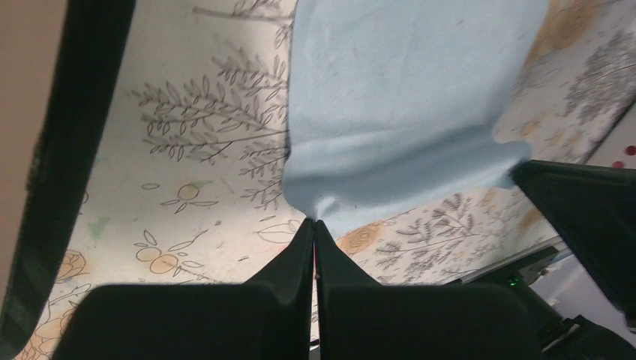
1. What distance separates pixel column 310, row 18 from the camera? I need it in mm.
113 millimeters
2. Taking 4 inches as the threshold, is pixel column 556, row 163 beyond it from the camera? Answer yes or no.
yes
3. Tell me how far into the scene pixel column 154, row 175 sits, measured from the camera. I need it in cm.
12 centimeters
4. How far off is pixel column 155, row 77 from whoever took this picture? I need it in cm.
10 centimeters
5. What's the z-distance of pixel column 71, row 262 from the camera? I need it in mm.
128 millimeters
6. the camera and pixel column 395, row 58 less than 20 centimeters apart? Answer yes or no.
yes
